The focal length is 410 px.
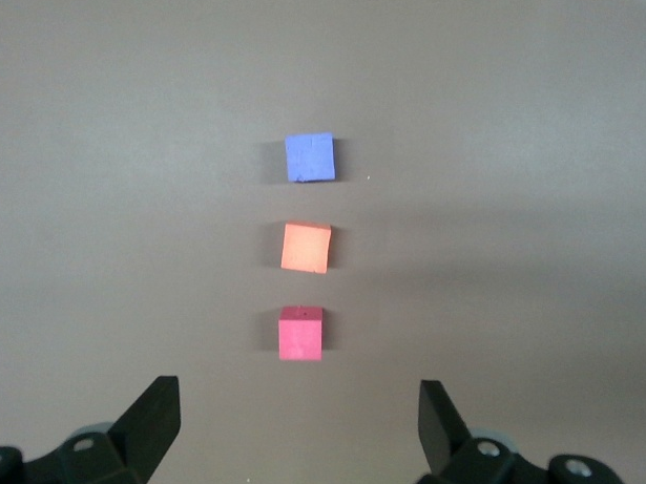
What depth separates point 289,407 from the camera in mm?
650

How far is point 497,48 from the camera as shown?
564 mm

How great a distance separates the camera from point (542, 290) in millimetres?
616

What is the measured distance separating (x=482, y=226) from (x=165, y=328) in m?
0.508

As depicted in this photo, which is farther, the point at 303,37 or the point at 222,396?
the point at 222,396

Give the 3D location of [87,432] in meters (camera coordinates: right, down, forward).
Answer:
(-0.062, 0.050, 0.107)

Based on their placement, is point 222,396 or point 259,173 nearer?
point 259,173

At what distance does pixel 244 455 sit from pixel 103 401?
0.244m

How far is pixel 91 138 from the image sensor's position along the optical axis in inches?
23.06

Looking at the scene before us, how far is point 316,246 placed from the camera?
21.60 inches

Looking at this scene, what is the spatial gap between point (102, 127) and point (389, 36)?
1.394 feet

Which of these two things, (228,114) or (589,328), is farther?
(589,328)

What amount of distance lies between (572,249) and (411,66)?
1.188 feet

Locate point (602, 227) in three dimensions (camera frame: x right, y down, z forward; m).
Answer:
(0.418, -0.022, 0.601)

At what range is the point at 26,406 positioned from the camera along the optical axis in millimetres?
650

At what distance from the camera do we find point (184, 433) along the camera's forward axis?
658 mm

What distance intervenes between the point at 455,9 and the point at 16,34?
1.979ft

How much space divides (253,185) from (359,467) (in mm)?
491

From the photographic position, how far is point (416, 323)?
62.6cm

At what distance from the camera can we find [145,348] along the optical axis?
0.635m

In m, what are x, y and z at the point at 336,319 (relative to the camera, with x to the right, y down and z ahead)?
(0.021, 0.120, 0.626)
